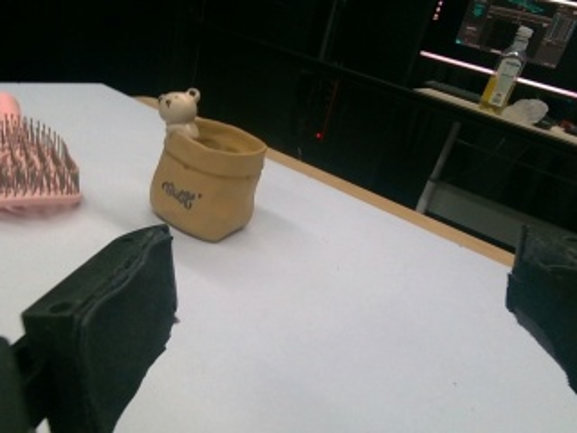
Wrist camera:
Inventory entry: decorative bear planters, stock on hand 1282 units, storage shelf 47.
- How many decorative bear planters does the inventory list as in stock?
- The inventory lists 1282 units in stock.
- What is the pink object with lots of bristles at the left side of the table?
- It is a hairbrush.
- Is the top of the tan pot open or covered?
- Open
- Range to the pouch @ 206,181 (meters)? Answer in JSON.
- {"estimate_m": 0.29}
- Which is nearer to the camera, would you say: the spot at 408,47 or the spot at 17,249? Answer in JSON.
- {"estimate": "spot at 17,249"}
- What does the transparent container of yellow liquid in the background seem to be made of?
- Clear glass or plastic
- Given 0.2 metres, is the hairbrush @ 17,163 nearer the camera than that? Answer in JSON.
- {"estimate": false}
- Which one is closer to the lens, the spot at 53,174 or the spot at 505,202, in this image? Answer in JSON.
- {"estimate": "spot at 53,174"}
